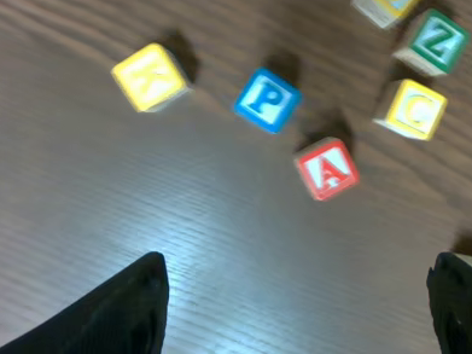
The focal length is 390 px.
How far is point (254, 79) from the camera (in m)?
0.234
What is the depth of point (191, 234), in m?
0.265
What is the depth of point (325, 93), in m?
0.269
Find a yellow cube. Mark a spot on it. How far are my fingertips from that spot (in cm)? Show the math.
Where the fingertips would meet: at (291, 276), depth ≈ 9.5 cm
Yellow cube: at (149, 76), depth ≈ 22.8 cm
Forward = object depth − fingertip depth = 22.8 − 9.5 = 13.3 cm
Right of the fingertips ≈ -8.4 cm
Down from the fingertips ≈ -6.9 cm
Distance = √(forward² + right² + down²) = √(13.3² + (-8.4)² + (-6.9)²) = 17.2 cm
